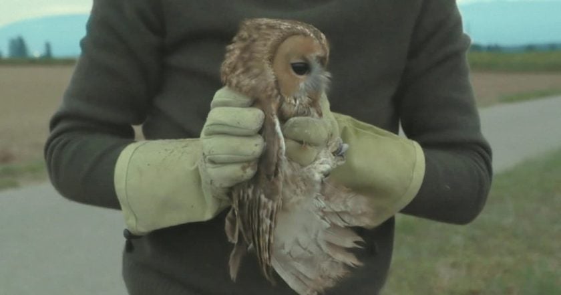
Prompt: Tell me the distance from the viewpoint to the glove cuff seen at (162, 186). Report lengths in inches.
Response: 66.5 in

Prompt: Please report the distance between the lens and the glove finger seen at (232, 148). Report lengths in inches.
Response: 57.7 in

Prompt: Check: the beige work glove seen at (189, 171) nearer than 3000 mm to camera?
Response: yes

